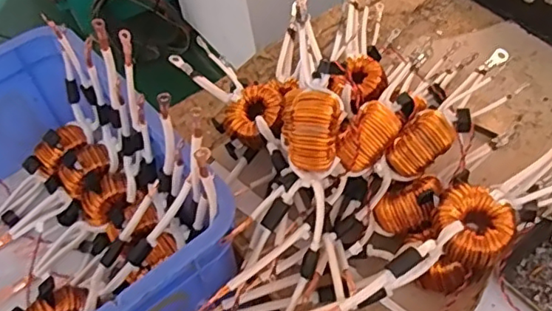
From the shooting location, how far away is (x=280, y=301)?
625mm

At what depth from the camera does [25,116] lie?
2.561 feet

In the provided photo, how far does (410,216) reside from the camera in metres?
0.61

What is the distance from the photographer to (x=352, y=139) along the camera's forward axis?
0.60m

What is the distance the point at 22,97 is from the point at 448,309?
0.59 m

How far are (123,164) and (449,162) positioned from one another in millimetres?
408

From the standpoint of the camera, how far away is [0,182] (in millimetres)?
813

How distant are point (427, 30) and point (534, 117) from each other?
228mm

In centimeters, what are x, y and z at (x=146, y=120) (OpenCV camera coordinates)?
(-13.9, -3.9, 61.9)

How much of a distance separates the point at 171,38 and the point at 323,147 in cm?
141.3

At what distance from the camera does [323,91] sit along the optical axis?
0.57 m

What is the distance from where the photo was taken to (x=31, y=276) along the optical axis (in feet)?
2.36

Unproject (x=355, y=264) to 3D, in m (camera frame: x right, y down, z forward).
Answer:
(0.091, 0.123, 0.637)

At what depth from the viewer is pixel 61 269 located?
72.5cm

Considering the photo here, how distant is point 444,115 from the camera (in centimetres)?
64.0

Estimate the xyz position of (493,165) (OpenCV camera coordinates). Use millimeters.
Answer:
(278, 13, 701)

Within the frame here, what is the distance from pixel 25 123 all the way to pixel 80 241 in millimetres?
188
